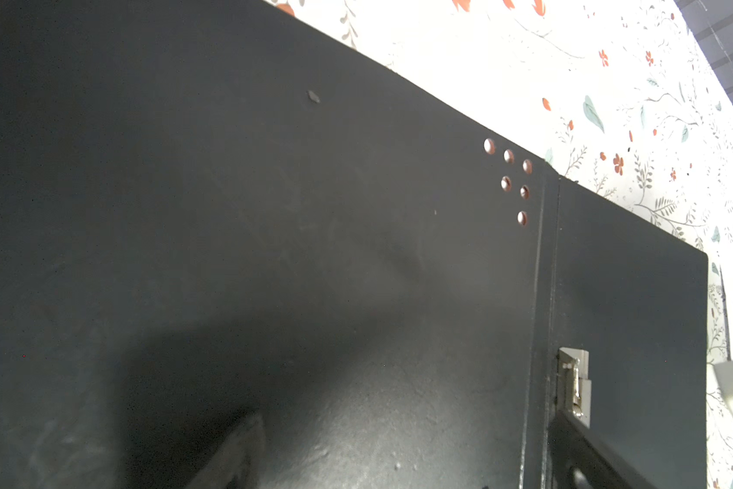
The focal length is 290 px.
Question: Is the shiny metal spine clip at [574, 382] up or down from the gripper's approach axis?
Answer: down

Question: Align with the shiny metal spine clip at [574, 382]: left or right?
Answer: right

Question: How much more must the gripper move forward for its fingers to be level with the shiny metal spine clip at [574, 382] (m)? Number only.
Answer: 0.065

